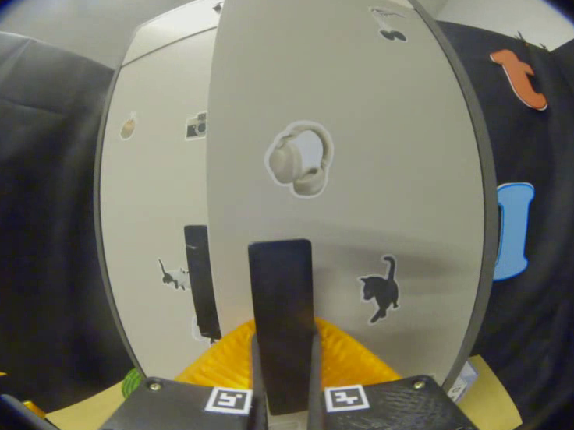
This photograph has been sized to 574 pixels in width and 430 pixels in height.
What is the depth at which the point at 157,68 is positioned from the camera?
0.213m

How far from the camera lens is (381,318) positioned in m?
0.155

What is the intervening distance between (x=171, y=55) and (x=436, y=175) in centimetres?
30.1

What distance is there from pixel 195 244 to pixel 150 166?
0.099 meters

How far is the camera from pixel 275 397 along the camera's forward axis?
10.8 cm

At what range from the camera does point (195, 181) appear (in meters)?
0.205

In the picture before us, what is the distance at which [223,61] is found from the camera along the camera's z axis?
155mm

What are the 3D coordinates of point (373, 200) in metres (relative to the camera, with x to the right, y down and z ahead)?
(0.055, -0.010, 0.152)

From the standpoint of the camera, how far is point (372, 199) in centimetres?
15.2

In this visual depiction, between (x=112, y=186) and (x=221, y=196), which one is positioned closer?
(x=221, y=196)

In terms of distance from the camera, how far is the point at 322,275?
15.6cm

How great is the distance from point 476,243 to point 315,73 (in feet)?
0.604

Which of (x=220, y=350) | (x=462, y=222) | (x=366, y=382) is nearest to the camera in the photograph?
(x=366, y=382)

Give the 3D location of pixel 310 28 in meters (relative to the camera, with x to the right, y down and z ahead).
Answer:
(0.019, -0.172, 0.148)

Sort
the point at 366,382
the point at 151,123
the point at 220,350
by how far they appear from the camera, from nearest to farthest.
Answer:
the point at 366,382 → the point at 220,350 → the point at 151,123

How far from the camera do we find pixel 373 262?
0.154 m

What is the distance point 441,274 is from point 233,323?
15.4 centimetres

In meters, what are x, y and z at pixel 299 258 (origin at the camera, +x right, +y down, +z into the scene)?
(0.006, 0.023, 0.114)

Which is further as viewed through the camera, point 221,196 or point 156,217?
point 156,217

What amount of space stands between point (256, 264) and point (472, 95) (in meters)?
0.224

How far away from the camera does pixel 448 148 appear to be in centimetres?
14.6

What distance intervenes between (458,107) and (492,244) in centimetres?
12.6

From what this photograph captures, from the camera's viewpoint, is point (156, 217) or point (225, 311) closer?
point (225, 311)
